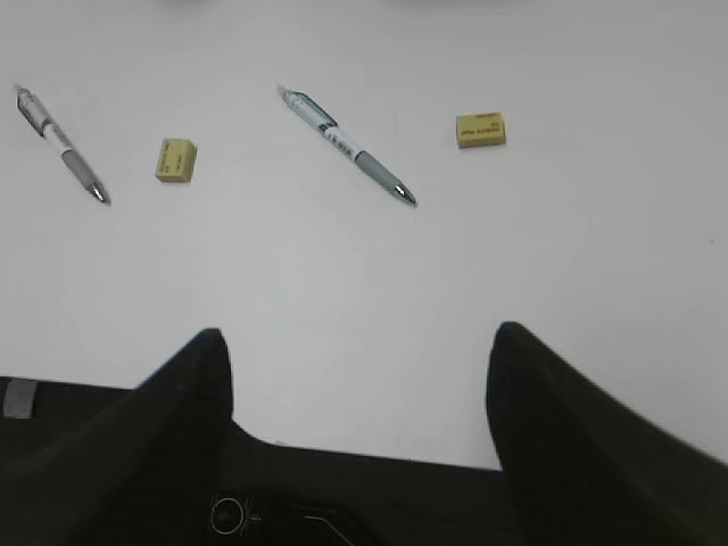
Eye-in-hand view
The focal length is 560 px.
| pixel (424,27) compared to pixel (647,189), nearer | Pixel (647,189) |
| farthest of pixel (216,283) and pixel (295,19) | Pixel (295,19) |
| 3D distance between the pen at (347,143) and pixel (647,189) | 8 in |
